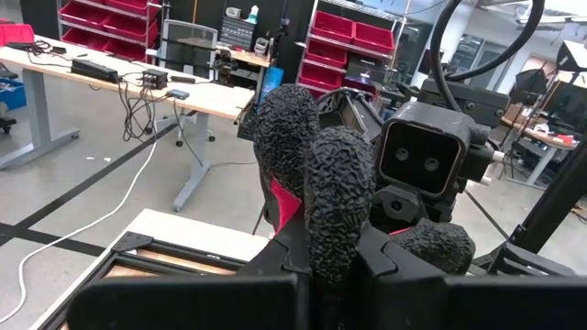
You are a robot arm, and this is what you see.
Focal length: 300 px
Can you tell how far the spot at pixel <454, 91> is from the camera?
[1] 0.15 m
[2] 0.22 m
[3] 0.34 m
2
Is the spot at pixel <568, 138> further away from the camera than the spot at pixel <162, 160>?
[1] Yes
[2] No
1
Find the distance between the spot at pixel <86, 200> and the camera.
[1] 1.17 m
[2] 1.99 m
2
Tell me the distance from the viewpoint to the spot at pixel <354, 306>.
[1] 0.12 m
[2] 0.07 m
2
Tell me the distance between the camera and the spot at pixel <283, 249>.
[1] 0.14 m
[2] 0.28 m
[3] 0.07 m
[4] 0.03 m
3
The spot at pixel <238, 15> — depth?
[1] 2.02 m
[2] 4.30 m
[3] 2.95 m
2
